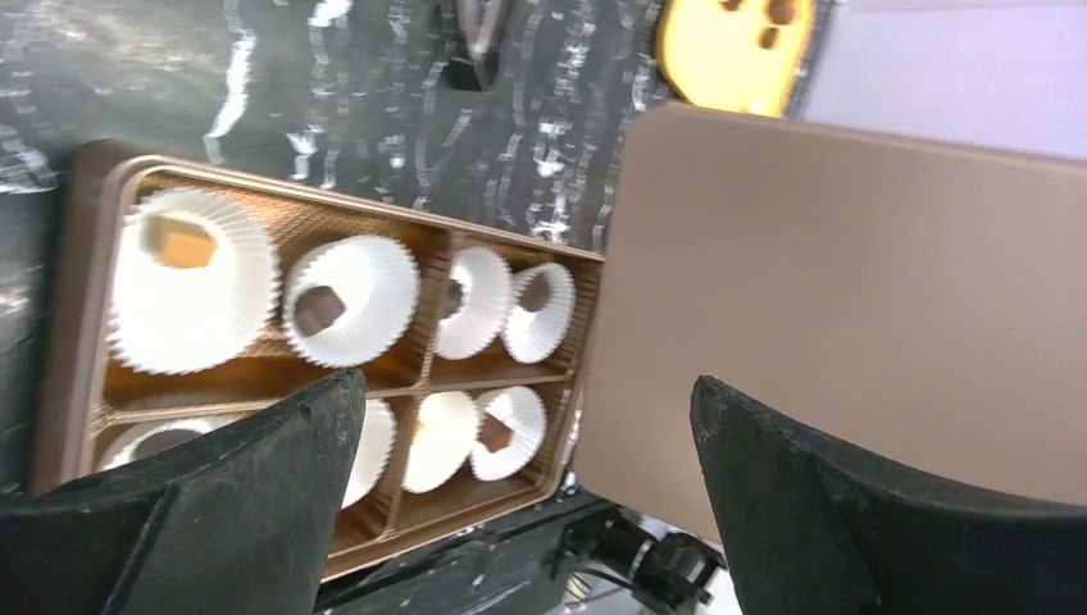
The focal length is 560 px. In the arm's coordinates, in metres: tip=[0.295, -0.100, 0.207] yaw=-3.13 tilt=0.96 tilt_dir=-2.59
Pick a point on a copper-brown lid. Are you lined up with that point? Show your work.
Copper-brown lid: at (844, 269)
Where the gripper would land if lowered vertically: (237, 251)
Gap right in the image ≈ 0.155 m
Gap up in the image ≈ -0.004 m
Image right, in the arm's axes = (cos(yaw), sin(yaw)) = (cos(-3.13), sin(-3.13)) = (-1.000, -0.012)
Image up, in the arm's axes = (-sin(yaw), cos(yaw)) = (0.012, -1.000)
Move = gap right × image right + gap up × image up = 0.155 × (-1.000, -0.012) + (-0.004) × (0.012, -1.000) = (-0.155, 0.002) m
Target = tip + move = (0.295, -0.100) + (-0.155, 0.002) = (0.140, -0.098) m
Length of the move = √((-0.155)² + 0.002²) = 0.155 m
Lined up (within 0.02 m)? 0.155 ≥ 0.02, so no
